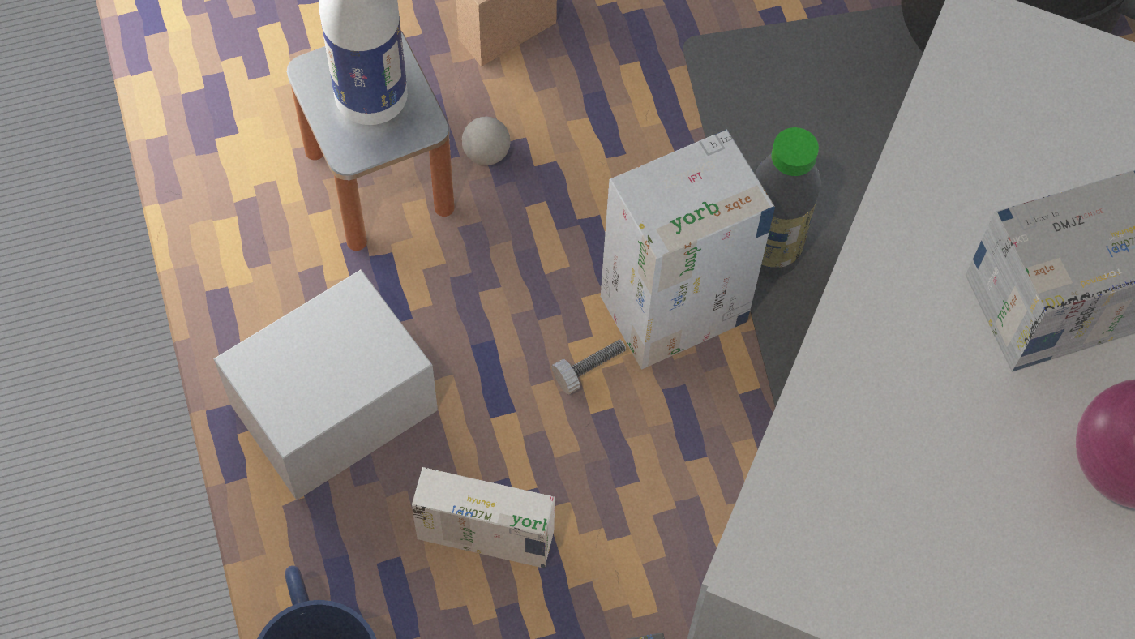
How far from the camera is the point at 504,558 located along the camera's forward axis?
1256 millimetres

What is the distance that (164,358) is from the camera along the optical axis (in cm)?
206.9

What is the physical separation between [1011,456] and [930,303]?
0.099 m

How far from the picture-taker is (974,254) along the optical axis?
106.0 cm

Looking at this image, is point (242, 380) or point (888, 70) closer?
point (242, 380)

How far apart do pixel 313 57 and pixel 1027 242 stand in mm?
548

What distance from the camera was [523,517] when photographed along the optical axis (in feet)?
3.936

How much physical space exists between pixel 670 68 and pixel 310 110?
0.999ft

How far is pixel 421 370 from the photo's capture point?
4.045 ft

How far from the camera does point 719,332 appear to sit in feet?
4.370

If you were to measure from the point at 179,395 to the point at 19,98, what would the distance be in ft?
1.460

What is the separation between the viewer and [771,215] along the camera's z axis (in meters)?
1.195

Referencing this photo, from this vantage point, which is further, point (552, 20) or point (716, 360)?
point (552, 20)

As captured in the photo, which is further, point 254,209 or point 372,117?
point 254,209

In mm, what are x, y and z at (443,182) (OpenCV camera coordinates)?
(-89, -98, 1328)

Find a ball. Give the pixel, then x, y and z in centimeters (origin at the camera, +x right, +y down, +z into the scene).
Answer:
[486,140], at (-6.0, -13.2, 136.3)

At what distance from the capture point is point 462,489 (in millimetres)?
1207

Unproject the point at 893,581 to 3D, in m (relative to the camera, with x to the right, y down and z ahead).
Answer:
(0.172, 0.138, 0.975)
